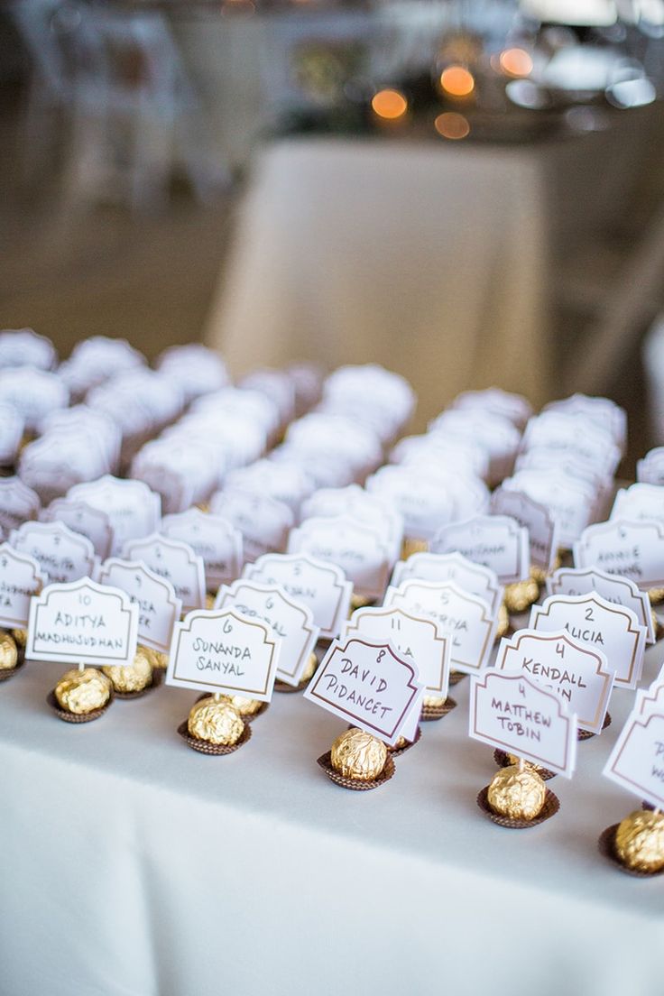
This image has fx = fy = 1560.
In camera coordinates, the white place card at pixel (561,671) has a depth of 84.7 cm.
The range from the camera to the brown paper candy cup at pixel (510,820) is 81.3 cm.
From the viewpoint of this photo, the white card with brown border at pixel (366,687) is 85.3 cm away.
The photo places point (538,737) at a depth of 81.4 cm.
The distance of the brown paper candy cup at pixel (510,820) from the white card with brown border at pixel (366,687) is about 10.6 cm.
